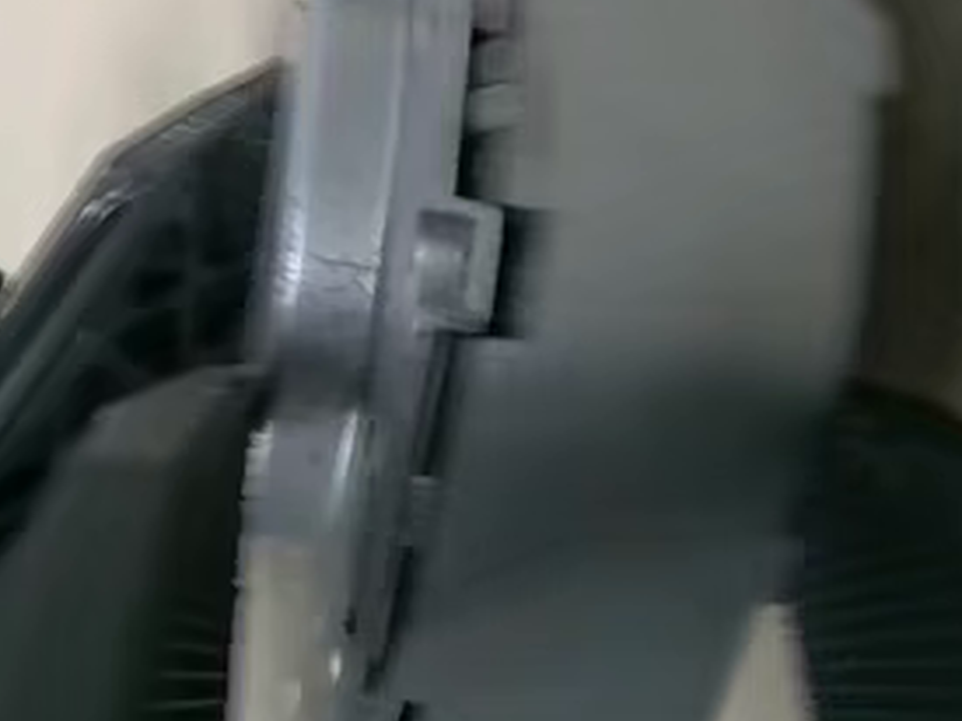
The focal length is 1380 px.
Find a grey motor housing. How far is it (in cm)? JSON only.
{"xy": [571, 225], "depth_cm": 8.5}
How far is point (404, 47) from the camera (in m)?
0.10
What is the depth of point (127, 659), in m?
0.07
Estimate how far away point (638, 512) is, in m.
0.09
